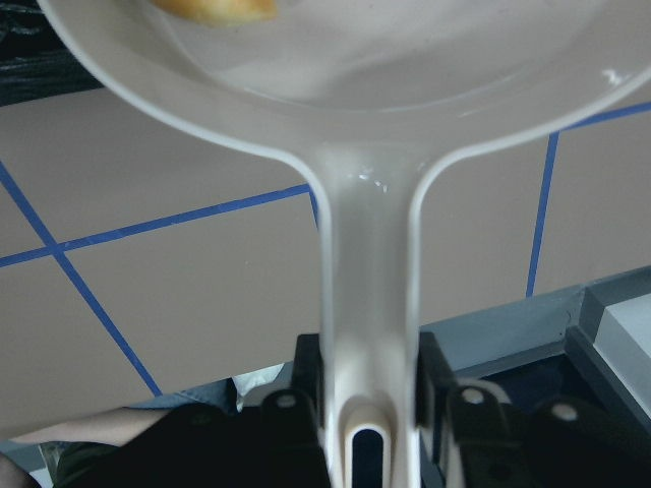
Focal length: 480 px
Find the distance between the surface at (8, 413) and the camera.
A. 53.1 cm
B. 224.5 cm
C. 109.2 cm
A
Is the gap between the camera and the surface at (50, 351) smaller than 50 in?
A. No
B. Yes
B
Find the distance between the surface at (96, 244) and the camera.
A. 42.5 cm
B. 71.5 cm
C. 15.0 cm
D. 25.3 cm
A
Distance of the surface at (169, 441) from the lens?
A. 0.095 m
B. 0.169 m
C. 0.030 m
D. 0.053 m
A
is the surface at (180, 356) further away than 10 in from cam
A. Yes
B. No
A
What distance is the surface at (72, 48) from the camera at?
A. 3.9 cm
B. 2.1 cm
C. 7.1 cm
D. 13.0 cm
D
